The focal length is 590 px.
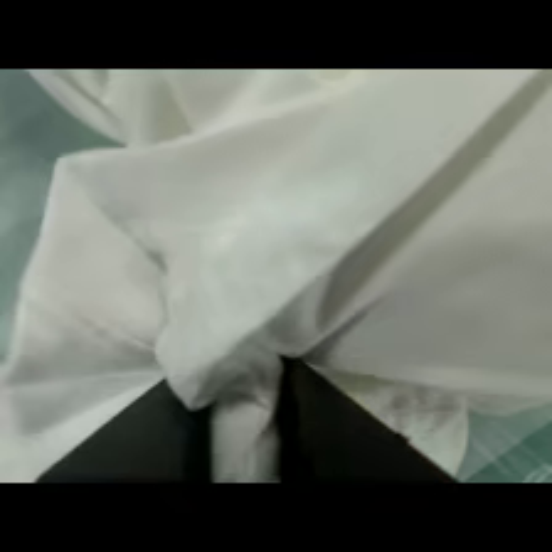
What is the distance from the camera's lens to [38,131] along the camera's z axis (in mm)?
144

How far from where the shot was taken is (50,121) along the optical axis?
0.470 feet

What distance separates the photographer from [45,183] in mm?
147

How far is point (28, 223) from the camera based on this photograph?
0.149 m

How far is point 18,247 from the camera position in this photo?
15.0 centimetres

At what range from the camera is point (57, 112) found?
0.469 feet

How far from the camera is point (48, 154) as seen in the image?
0.477 ft

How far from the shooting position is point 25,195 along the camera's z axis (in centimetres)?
14.7

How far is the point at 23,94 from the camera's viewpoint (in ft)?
0.462

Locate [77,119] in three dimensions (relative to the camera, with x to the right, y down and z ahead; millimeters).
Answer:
(-44, -41, 144)
